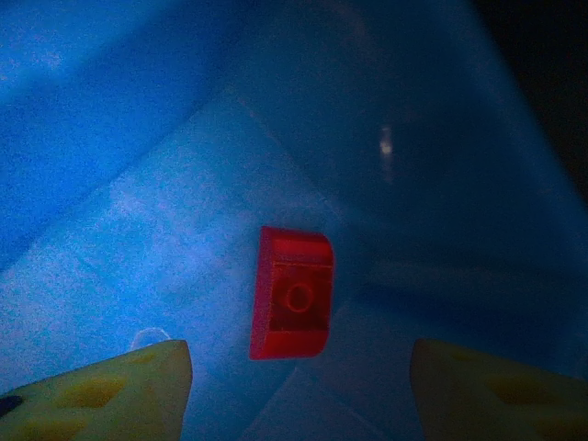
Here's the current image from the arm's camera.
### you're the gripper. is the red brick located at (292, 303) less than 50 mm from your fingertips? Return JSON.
{"estimate": false}

